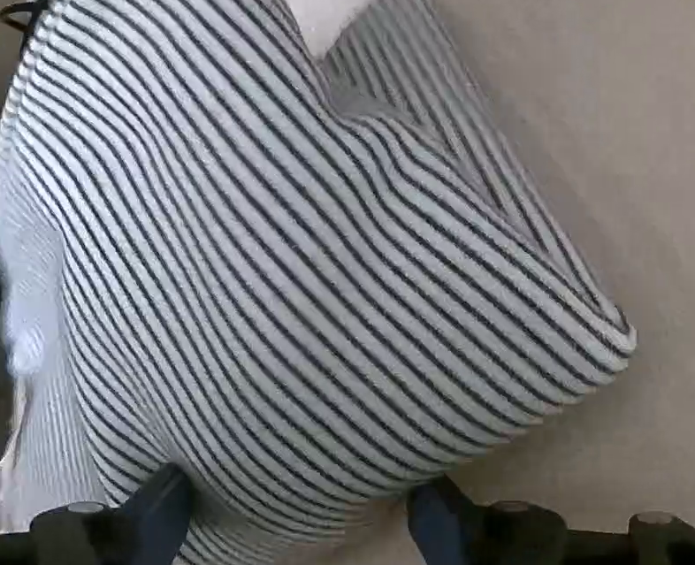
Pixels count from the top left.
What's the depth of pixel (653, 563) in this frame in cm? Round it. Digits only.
7

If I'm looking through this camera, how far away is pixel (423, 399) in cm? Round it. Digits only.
12

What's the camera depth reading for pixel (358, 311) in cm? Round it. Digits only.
13

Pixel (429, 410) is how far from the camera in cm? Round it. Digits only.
12

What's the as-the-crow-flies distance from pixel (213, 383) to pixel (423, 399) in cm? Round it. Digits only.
4

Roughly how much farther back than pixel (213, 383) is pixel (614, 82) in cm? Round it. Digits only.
4

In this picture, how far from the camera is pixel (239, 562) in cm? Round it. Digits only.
14

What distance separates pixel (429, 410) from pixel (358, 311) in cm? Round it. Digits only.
2

